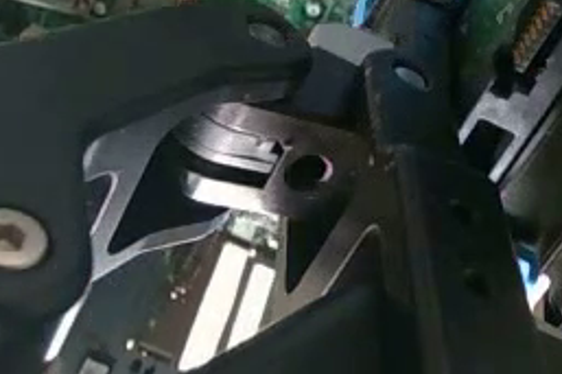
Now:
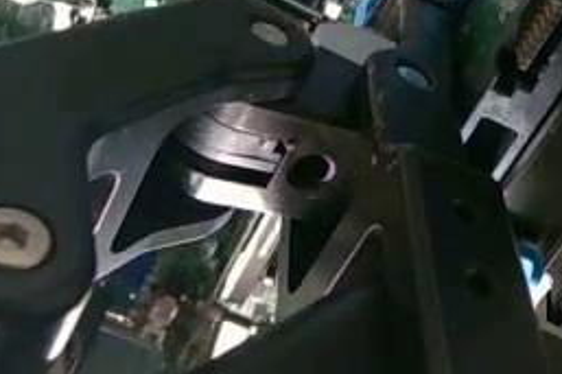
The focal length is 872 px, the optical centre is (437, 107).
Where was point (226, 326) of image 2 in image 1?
[228, 246]
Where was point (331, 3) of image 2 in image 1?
out of view
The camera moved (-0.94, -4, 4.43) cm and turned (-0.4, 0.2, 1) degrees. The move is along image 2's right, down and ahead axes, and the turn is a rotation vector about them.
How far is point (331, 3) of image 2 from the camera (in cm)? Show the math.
In image 1: out of view, so can't triangulate
Depth by eye ≈ 38.7 cm
